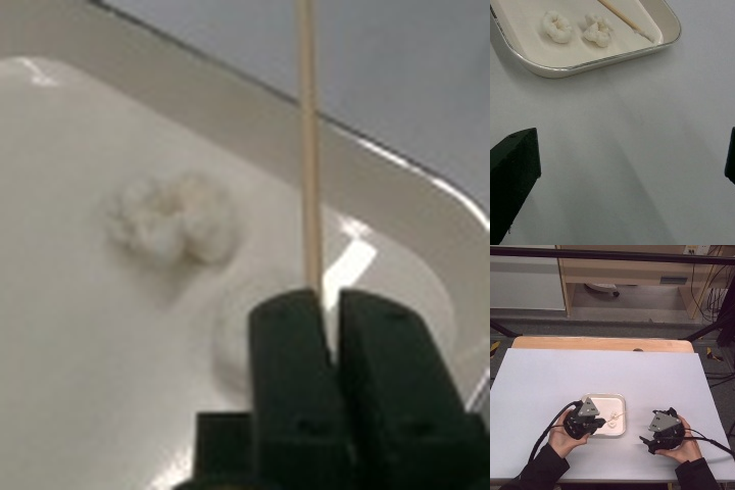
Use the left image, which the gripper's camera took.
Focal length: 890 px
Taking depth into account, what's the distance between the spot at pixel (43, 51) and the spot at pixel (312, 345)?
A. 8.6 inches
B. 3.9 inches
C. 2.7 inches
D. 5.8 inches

D. 5.8 inches

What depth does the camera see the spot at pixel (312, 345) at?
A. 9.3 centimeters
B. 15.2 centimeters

A. 9.3 centimeters

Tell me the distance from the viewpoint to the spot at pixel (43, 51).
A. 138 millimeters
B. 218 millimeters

B. 218 millimeters

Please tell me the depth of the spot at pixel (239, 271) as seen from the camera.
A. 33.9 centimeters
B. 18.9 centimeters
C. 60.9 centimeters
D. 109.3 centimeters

B. 18.9 centimeters

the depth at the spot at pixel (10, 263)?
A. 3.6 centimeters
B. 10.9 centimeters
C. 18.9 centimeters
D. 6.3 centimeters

C. 18.9 centimeters

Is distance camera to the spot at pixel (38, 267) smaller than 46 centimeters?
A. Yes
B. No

A. Yes

